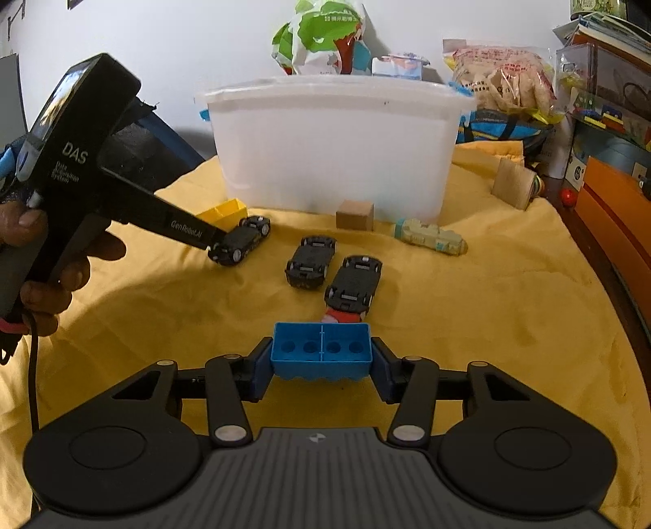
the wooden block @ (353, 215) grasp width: 34 millimeters
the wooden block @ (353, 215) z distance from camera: 267 millimeters
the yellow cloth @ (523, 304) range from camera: 197 millimeters
